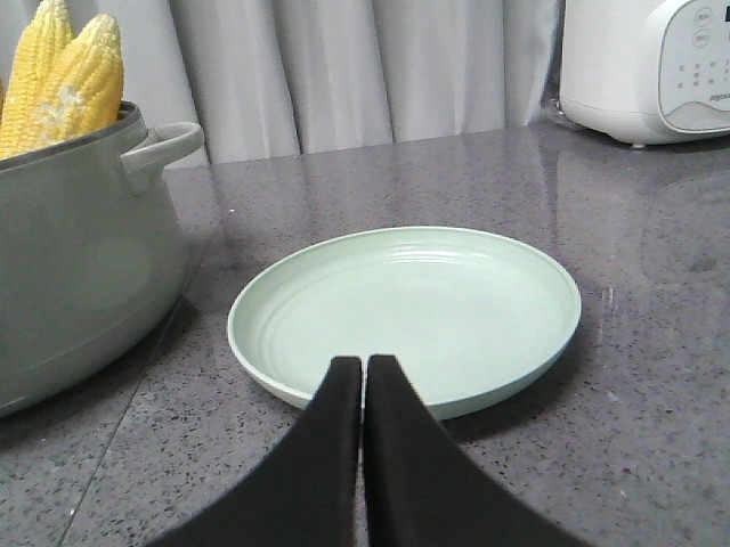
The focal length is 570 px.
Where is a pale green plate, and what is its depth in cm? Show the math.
Location: (475, 310)
Edge pixels: (233, 306), (571, 333)
Span in the image = √((571 - 233)² + (333 - 306)²) = 339 px
Actual span ≈ 18.9 cm
Depth = focal length × actual span / span in the image = 570 × 18.9 / 339 = 31.8 cm
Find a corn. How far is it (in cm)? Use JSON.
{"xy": [49, 31], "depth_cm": 39.6}
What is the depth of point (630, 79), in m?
0.576
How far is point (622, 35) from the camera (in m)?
0.572
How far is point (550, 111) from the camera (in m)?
0.753
